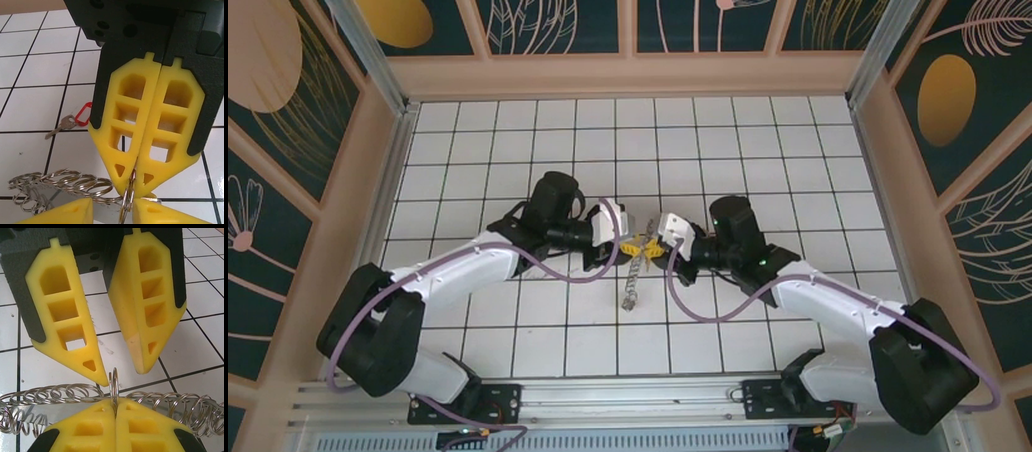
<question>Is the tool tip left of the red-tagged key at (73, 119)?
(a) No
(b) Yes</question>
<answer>a</answer>
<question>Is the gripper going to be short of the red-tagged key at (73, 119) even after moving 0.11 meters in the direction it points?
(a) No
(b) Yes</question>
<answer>b</answer>
